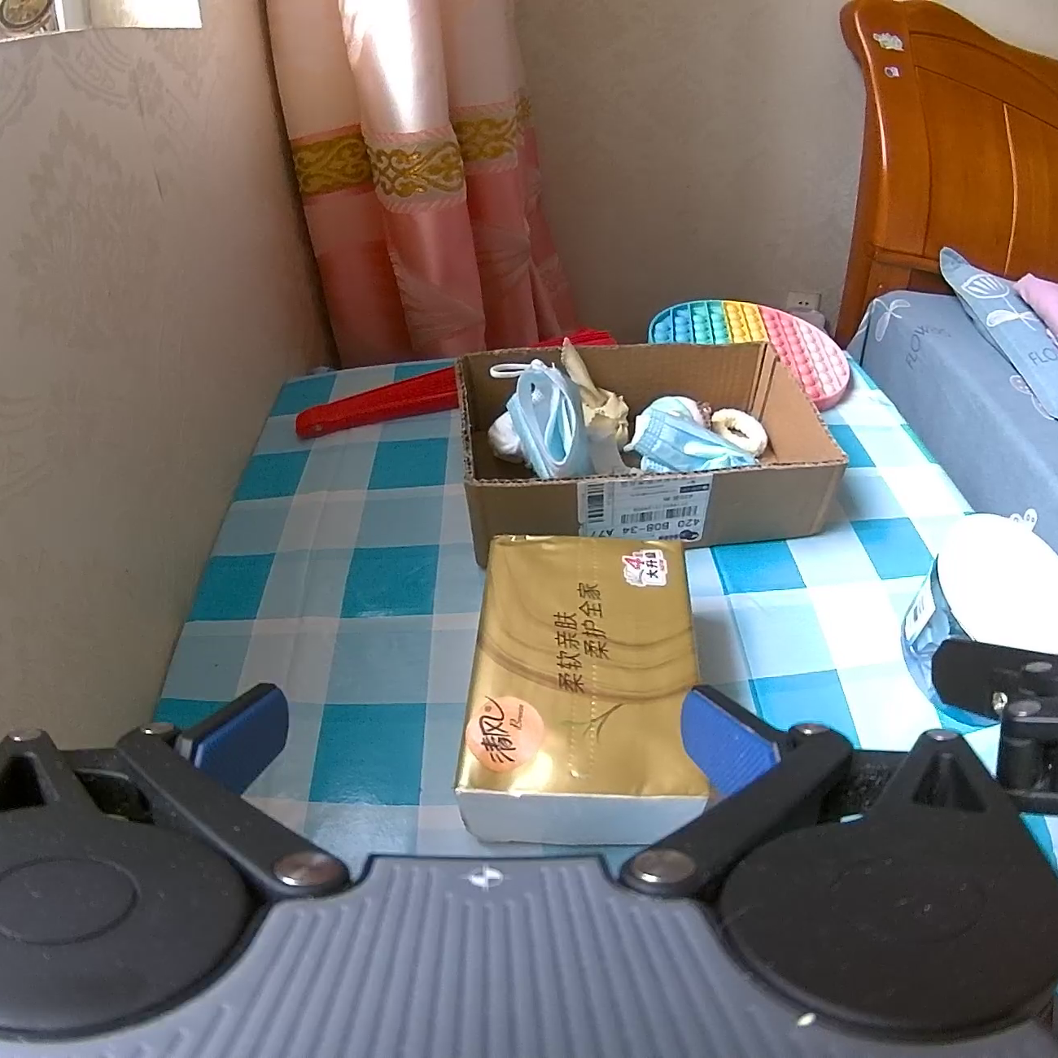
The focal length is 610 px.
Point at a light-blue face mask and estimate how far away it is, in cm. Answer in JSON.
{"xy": [543, 409], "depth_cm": 32.4}
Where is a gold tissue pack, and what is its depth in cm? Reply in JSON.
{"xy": [583, 655], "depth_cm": 23.6}
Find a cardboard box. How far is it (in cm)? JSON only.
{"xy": [778, 497], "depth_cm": 31.7}
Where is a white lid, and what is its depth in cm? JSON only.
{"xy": [990, 570], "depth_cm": 22.6}
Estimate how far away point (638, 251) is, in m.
1.062
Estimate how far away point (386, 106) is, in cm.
41.7
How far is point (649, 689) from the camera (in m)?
0.222
